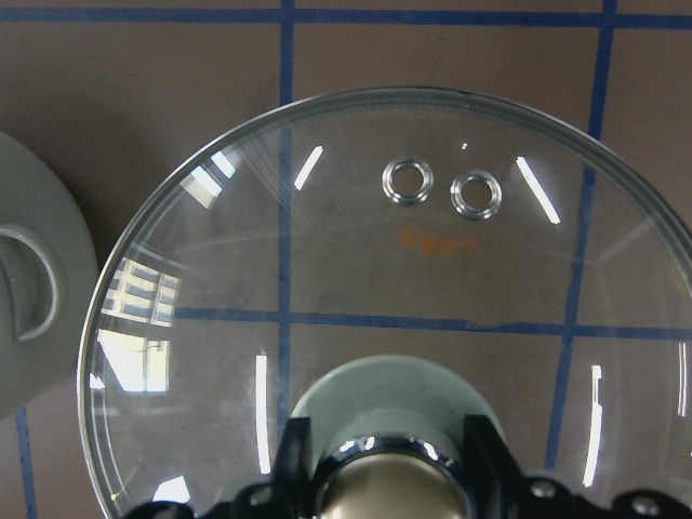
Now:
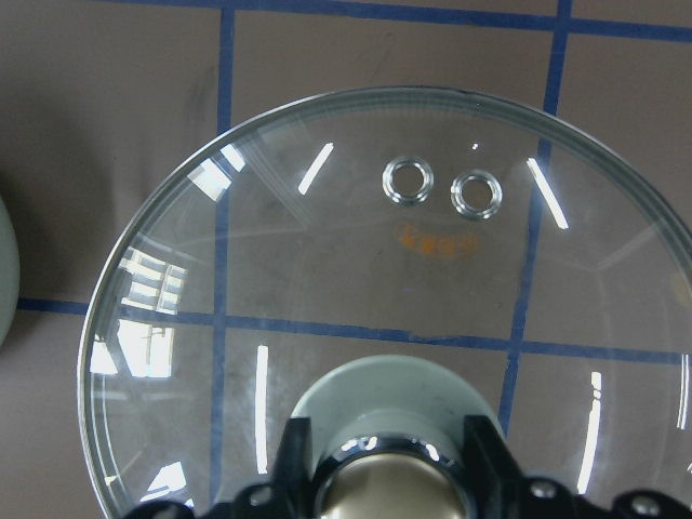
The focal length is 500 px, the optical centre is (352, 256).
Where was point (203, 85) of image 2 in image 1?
[266, 96]
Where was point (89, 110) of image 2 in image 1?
[158, 125]
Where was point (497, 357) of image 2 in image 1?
[552, 341]
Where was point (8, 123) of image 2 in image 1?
[82, 140]
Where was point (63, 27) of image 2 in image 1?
[132, 47]
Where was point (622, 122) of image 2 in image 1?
[669, 111]
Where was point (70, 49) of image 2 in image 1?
[139, 67]
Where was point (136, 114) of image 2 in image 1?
[203, 126]
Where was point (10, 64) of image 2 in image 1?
[83, 84]
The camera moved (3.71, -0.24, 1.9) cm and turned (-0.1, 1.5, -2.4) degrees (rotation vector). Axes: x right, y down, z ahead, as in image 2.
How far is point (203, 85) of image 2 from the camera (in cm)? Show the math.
Same point in image 1: (266, 96)
Lens distortion: small
Without the rotation = (266, 96) rotated by (0.1, -1.5, 2.4) degrees = (259, 91)
Disparity in x = 259 - 203 = 56 px
Pixels from centre = 259 - 352 = -93 px
Depth = (focal length × move right - pixels from centre × move ahead) / disparity = (500 × 3.71 - (-93) × 1.9) / 56 = (1855 - (-176.7)) / 56 = 2031.7 / 56 = 36.3 cm
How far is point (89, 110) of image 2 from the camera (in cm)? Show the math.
Same point in image 1: (158, 125)
Lens distortion: small
Without the rotation = (158, 125) rotated by (0.1, -1.5, 2.4) degrees = (148, 114)
Disparity in x = 148 - 89 = 59 px
Pixels from centre = 148 - 352 = -204 px
Depth = (focal length × move right - pixels from centre × move ahead) / disparity = (500 × 3.71 - (-204) × 1.9) / 59 = (1855 - (-387.6)) / 59 = 2242.6 / 59 = 38.0 cm
